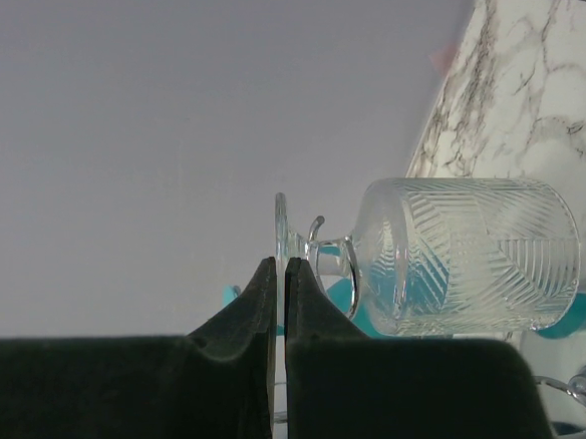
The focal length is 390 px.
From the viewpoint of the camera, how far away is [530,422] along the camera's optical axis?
2.9 cm

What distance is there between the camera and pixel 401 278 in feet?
0.544

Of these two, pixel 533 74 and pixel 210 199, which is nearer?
pixel 533 74

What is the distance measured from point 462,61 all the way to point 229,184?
30.5 centimetres

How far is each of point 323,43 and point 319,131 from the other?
0.101 meters

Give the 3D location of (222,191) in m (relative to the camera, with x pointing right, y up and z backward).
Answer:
(-0.088, 0.034, -0.493)

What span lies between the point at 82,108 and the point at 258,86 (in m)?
0.178

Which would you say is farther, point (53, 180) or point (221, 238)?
point (221, 238)

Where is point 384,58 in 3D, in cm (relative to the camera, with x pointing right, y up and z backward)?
(10.4, 18.2, -43.8)

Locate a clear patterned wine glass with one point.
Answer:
[462,255]

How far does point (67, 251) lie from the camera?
49.0 centimetres

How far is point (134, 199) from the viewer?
47.1 centimetres

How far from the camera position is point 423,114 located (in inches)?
19.24

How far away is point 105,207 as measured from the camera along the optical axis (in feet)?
1.535

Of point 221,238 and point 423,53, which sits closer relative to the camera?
point 423,53

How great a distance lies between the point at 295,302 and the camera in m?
0.099

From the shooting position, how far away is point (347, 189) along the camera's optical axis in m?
0.537

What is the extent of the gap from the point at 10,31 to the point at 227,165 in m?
0.232
